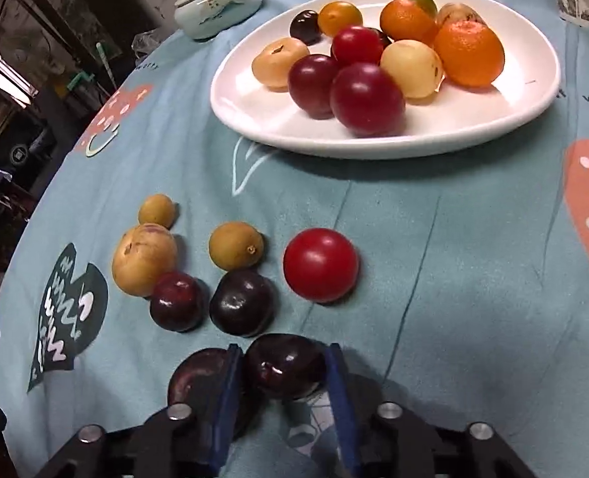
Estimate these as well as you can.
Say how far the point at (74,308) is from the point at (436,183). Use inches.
10.4 in

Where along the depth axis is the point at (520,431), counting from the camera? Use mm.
78 mm

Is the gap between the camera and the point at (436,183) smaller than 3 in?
no

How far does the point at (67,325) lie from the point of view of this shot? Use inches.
7.6 in

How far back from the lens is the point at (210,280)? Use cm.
16.2 cm

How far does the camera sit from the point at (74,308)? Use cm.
19.9 cm

